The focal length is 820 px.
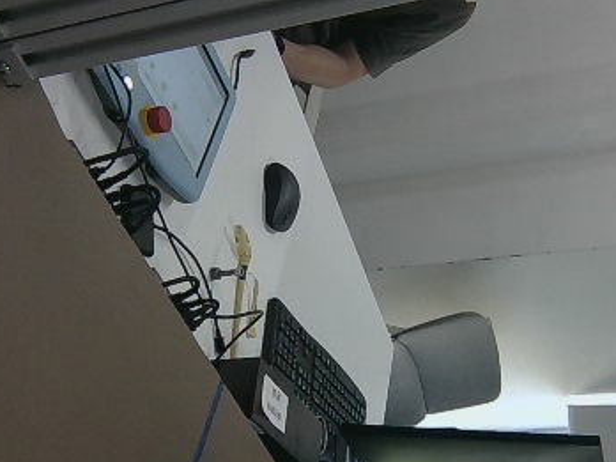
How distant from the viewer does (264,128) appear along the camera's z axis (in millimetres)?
1264

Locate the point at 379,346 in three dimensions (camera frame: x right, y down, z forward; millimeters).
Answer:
(152, 243, 1725)

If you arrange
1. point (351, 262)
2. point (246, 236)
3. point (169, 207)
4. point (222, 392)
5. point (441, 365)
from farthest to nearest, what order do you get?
point (441, 365) > point (351, 262) > point (246, 236) > point (169, 207) > point (222, 392)

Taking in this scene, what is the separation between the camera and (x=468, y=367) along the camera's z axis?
2408mm

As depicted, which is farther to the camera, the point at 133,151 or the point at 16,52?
the point at 133,151

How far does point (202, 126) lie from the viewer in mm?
1009

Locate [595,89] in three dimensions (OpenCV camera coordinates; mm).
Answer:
(915, -449, 2648)

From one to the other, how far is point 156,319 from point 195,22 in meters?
0.297

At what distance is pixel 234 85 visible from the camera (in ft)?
3.846

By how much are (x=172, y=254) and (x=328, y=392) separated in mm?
495

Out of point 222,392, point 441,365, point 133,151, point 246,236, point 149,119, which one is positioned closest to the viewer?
point 133,151

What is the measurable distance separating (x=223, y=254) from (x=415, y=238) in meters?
1.486

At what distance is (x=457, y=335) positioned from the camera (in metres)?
2.326

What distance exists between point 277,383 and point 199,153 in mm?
303

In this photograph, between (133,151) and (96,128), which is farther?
(96,128)

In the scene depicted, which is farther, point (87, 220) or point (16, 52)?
point (87, 220)

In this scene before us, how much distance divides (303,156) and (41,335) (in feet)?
2.875

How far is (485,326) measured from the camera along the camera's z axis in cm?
231.5

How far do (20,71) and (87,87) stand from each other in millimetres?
284

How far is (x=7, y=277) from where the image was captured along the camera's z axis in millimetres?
549

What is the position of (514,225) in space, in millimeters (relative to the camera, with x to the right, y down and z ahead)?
(605, -15, 2415)

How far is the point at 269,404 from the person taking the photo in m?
1.006

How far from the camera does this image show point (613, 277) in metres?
2.340
